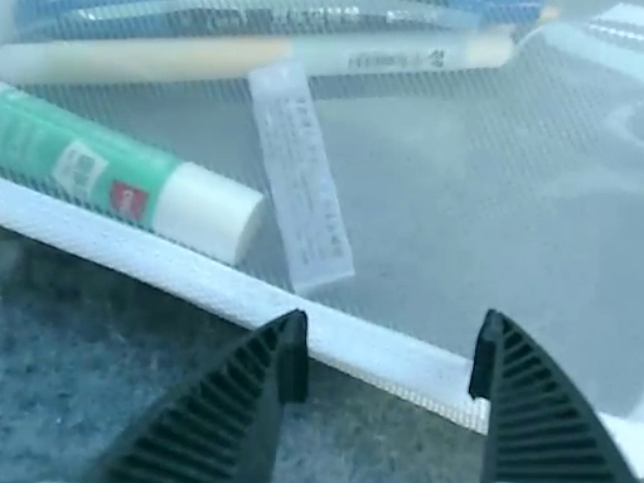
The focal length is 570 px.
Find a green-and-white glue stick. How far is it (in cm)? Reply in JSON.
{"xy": [130, 180], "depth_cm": 13.7}
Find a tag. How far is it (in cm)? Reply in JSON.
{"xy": [295, 162], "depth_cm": 16.3}
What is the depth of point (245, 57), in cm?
16.9
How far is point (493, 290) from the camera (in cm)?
15.6
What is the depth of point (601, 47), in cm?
17.8
